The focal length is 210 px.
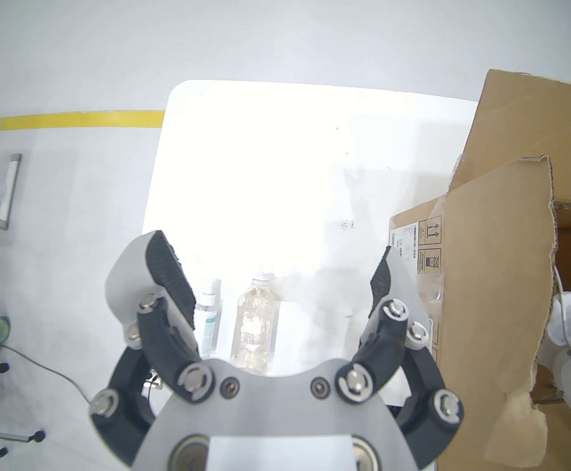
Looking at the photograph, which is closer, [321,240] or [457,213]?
[457,213]

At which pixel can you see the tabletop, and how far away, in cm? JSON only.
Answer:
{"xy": [267, 156], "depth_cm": 42.8}

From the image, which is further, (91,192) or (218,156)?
(91,192)

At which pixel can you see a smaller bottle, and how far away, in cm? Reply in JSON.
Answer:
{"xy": [208, 321], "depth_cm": 38.3}

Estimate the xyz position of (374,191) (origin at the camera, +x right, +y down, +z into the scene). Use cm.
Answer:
(18.2, -8.7, 40.2)

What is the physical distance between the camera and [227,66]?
111.0cm

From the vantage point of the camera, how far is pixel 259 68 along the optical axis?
1.092 metres

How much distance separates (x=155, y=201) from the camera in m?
0.440

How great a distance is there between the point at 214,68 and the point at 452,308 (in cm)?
144.2

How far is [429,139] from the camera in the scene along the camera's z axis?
39.8 cm

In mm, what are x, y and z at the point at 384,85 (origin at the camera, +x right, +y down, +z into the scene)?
(535, -764, 1032)

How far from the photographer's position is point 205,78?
1117 mm

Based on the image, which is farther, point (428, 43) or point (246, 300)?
point (428, 43)

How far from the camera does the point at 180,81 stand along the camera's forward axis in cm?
113.1

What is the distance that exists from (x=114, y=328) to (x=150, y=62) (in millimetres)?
1489

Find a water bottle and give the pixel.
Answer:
(253,330)

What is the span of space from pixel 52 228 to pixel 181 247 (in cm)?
131.0

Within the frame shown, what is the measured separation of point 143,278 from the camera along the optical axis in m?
0.086

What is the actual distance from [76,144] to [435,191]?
68.16 inches

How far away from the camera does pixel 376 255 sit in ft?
1.283
